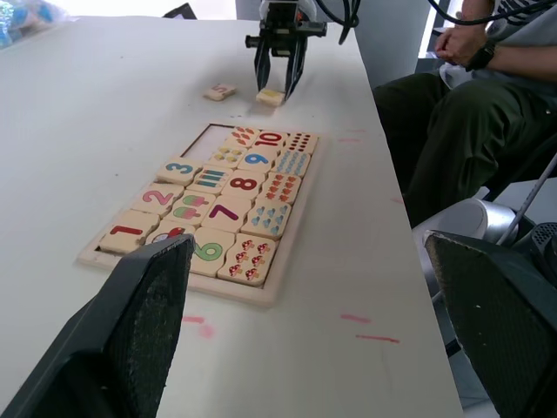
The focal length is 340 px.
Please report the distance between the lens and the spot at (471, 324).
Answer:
about 3.2 inches
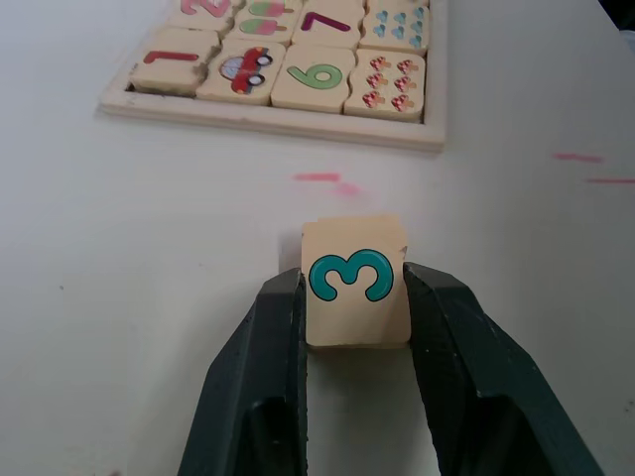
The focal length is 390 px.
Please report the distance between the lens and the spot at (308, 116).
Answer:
about 5.4 inches
